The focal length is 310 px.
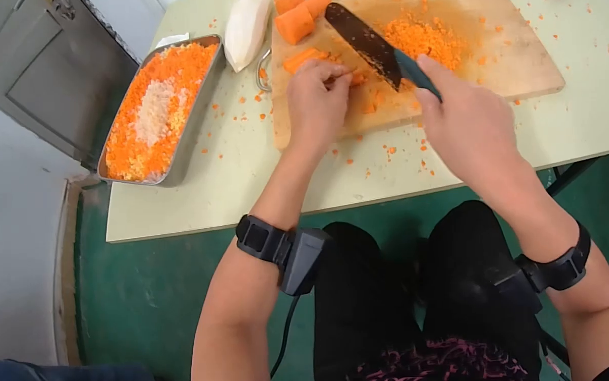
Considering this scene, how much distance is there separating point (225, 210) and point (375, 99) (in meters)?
0.226

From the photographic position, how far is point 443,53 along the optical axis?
335mm

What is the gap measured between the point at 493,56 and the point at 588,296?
12.01 inches

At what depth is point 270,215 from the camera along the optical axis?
0.305 m

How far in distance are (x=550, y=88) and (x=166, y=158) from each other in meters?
0.505

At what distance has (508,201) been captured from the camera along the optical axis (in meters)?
0.201

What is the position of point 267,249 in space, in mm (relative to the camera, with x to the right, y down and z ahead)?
(-38, 57, 303)

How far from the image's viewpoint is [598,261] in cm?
18.5

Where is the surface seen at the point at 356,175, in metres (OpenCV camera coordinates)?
(0.057, -0.017, 0.344)

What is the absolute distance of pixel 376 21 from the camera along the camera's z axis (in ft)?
1.267

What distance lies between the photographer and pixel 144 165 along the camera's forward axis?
397 mm

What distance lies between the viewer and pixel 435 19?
1.176 feet

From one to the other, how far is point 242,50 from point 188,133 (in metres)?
0.143

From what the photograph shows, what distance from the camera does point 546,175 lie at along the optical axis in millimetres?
903

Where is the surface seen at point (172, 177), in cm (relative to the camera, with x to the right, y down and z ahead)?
(-17.7, -1.4, 39.1)

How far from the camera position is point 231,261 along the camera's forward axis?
0.306 m

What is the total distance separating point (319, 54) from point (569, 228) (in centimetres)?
35.5

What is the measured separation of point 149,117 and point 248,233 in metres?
0.243
